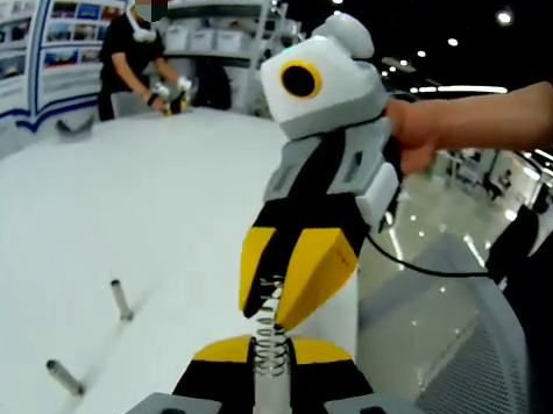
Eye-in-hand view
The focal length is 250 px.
> Please determine whether the spot at (293, 309) is closer to the camera than the spot at (121, 408).
yes
> Please determine whether the spot at (221, 191) is closer to the camera than the spot at (355, 291).
no
> Please determine whether the spot at (286, 98) is closer to the camera than the spot at (82, 314).
yes
> How far would I have to move to get from the spot at (286, 98) to the spot at (221, 191) in a straight line?
41 cm
> Give me the range from the camera to the spot at (205, 278).
31 cm
> How distant is the spot at (293, 309) from the spot at (121, 408)?
20 cm
